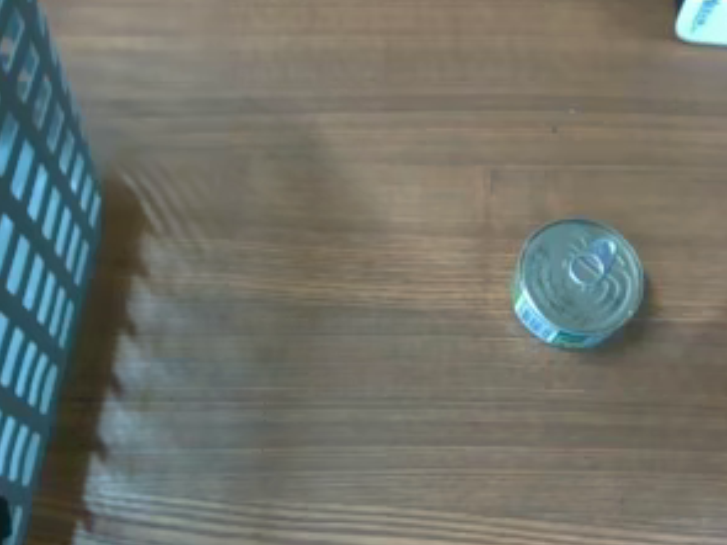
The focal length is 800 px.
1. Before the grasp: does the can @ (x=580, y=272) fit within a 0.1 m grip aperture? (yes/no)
yes
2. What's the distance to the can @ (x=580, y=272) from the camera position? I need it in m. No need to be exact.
0.48 m
